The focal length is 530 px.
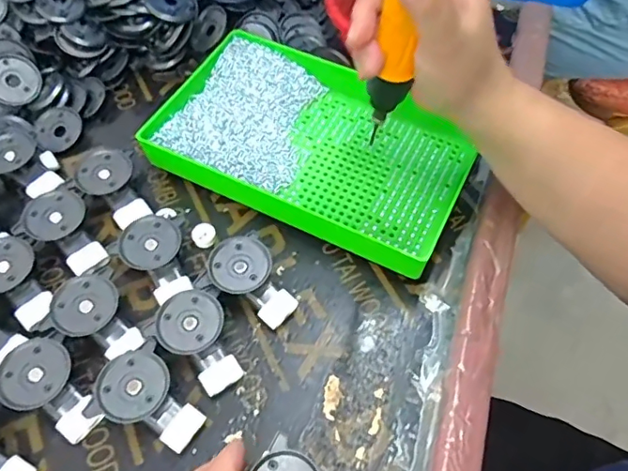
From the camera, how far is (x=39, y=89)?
18.47 inches

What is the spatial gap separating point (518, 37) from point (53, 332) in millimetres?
494

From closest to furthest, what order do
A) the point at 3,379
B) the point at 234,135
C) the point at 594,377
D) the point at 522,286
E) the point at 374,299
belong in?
the point at 3,379, the point at 374,299, the point at 234,135, the point at 594,377, the point at 522,286

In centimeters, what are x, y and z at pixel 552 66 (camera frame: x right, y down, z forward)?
(40.7, -28.9, 89.4)

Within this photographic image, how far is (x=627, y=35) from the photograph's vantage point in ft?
2.656

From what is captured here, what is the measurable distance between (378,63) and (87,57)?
0.939ft

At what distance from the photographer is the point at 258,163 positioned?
1.408ft

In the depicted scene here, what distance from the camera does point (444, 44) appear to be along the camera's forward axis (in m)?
0.298

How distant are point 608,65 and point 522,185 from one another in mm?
647

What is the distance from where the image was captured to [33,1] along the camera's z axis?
0.463 metres

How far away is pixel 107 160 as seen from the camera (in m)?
0.424

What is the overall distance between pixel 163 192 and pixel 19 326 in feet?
0.475

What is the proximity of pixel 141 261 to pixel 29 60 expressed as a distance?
0.235 metres

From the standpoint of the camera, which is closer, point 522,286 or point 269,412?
point 269,412

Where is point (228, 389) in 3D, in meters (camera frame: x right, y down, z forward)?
(-0.057, 0.103, 0.352)

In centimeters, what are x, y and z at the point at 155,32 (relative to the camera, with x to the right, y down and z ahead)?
(-14.2, -18.3, 47.7)

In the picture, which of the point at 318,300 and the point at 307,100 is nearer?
the point at 318,300

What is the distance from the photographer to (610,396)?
3.153 feet

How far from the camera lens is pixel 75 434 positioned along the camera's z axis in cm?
33.0

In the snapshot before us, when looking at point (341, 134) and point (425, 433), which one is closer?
point (425, 433)

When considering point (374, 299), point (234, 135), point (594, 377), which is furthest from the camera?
point (594, 377)

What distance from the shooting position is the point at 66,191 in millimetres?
400

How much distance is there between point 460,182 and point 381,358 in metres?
0.159
